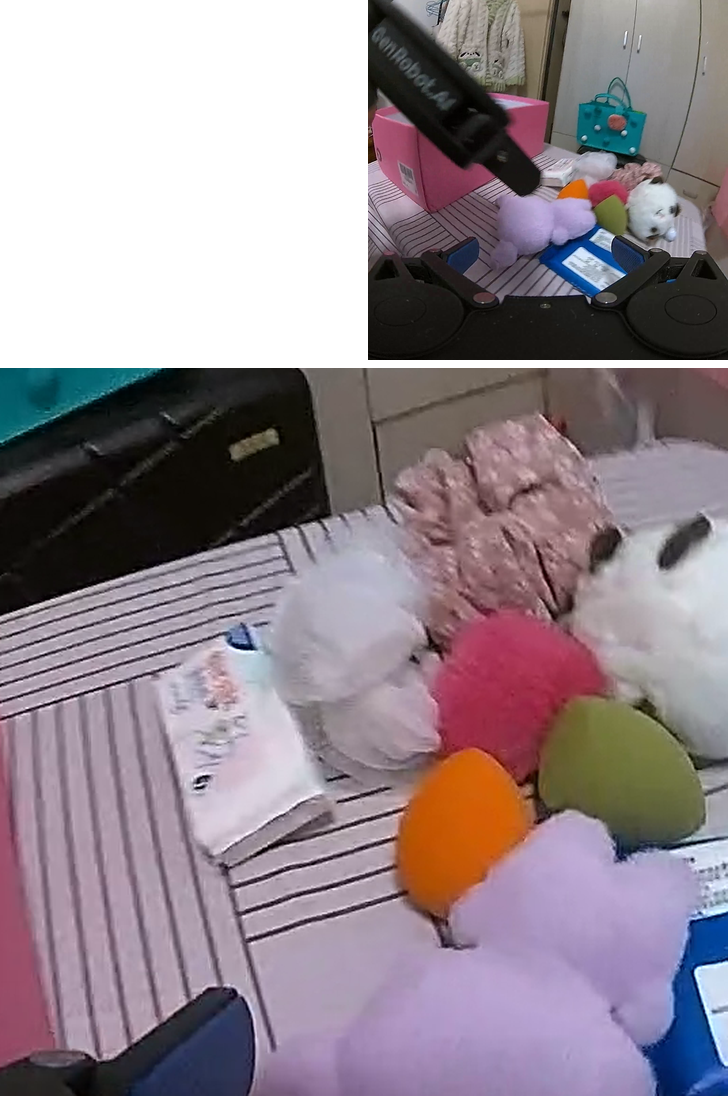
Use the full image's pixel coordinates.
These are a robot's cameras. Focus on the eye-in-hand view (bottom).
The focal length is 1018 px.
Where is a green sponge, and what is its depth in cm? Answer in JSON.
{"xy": [623, 766], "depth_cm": 29.2}
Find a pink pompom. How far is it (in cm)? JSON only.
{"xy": [514, 685], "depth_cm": 31.2}
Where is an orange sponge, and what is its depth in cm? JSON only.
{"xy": [458, 825], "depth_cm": 27.0}
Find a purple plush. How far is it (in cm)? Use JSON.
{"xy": [507, 1016], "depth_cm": 21.2}
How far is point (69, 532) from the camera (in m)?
0.794
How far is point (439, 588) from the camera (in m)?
0.354
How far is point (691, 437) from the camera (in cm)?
113.0
